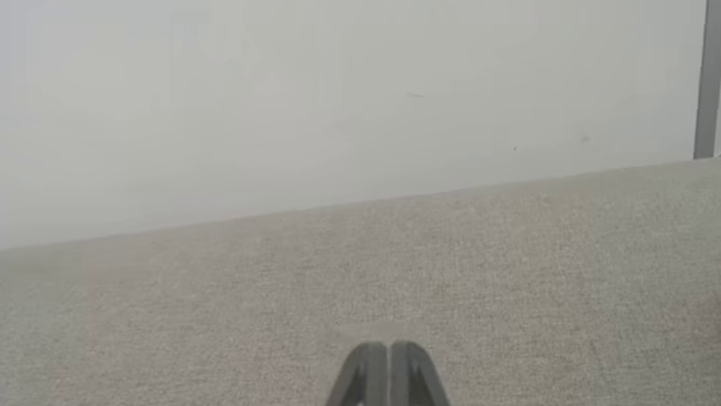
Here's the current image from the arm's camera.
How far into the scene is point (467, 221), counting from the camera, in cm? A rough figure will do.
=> 41 cm or so.
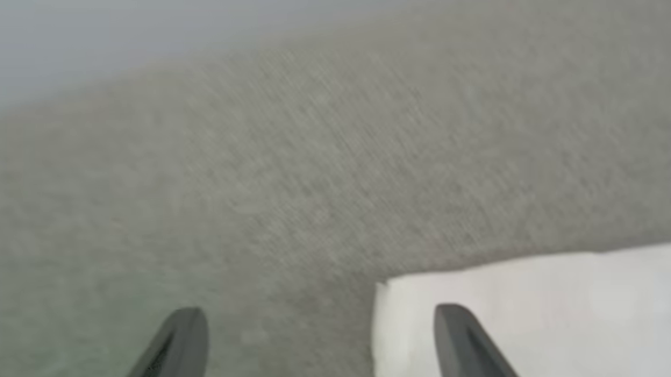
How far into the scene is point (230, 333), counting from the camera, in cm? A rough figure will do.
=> 16 cm or so.
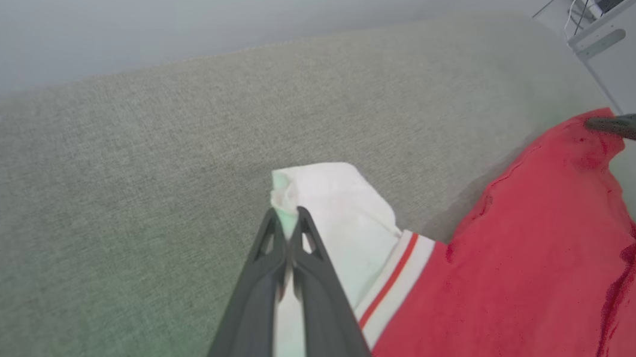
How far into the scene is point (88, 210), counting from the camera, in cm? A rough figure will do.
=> 15 cm or so.
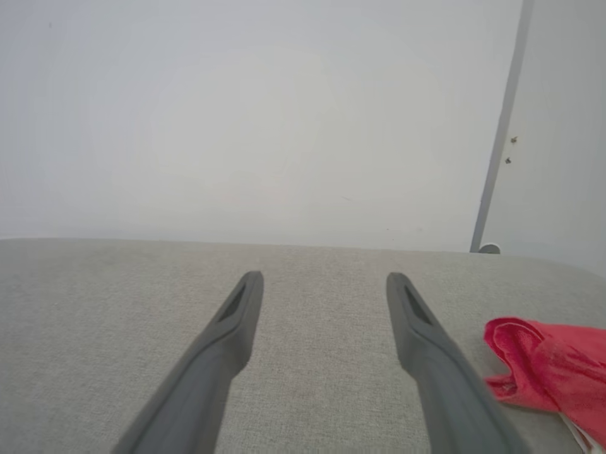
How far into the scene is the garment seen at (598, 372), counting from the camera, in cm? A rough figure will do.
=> 19 cm or so.
